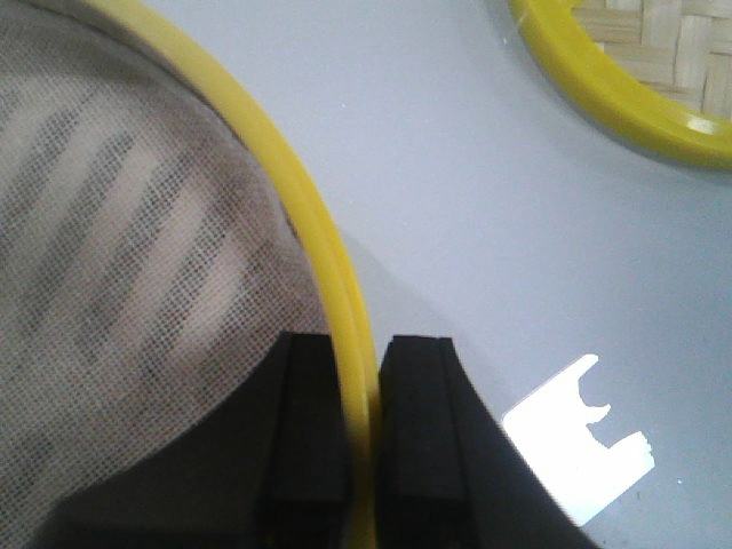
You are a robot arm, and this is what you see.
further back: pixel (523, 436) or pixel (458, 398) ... pixel (523, 436)
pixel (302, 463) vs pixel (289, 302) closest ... pixel (302, 463)
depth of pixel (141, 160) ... 0.144 metres
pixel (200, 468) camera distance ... 0.071 metres
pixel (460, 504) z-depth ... 0.072 metres
